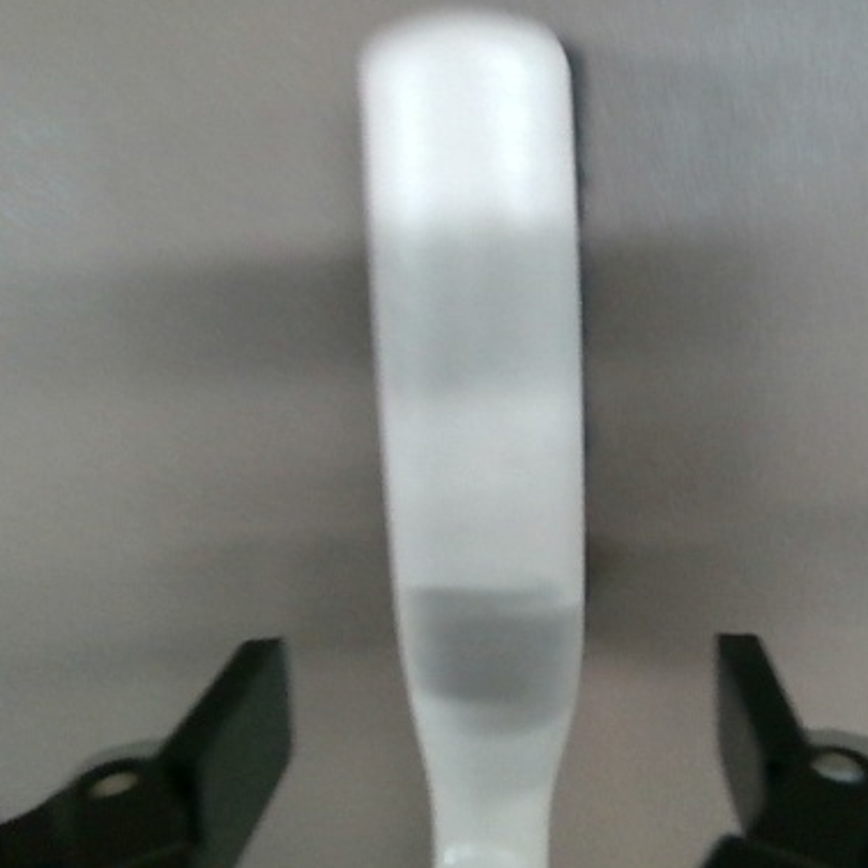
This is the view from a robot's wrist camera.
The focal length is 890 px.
### how far do I still have to push forward to be even with the brush handle located at x=475, y=364
1.0 cm.

### What planar move lines the claw up with the brush handle located at x=475, y=364, no forward motion?
[1] left 0.5 cm, down 5.5 cm
[2] left 0.5 cm, up 5.5 cm
2

